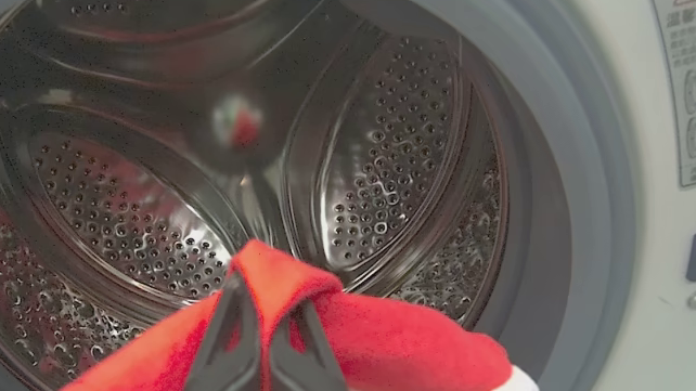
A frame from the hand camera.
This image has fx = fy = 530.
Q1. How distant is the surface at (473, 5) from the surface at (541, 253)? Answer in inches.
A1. 4.0 inches

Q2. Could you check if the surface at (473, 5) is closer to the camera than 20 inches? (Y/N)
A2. Y

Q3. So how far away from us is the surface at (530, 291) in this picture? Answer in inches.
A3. 9.0 inches

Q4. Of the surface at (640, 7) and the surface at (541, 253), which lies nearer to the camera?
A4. The surface at (640, 7)

